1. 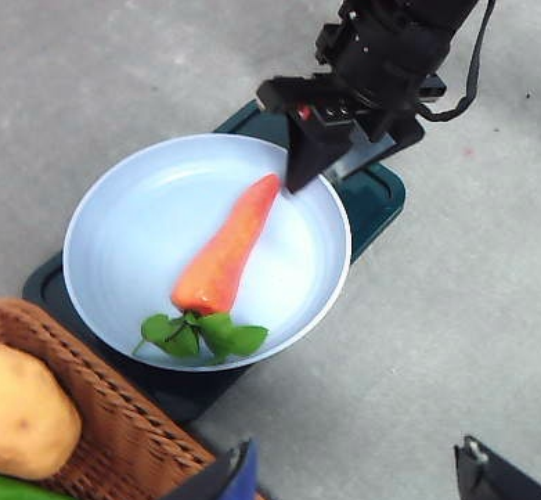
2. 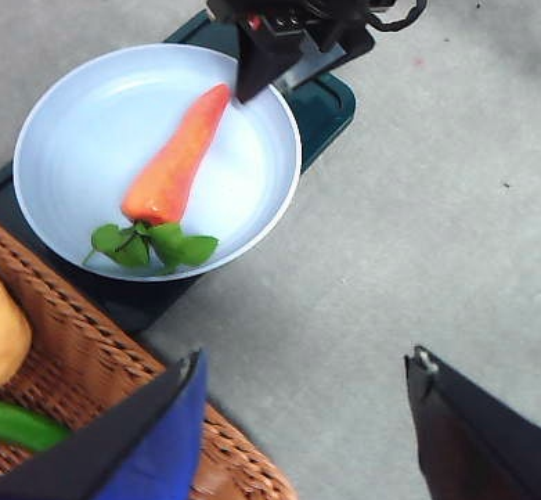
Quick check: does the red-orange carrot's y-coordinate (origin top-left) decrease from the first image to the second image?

yes

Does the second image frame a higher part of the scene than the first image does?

no

